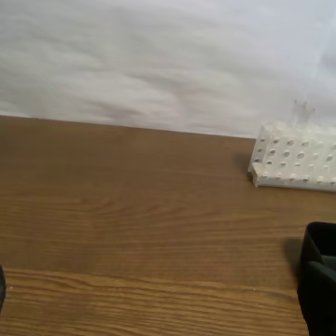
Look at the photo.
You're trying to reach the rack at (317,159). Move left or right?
right
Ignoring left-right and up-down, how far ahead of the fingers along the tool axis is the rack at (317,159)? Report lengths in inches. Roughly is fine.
14
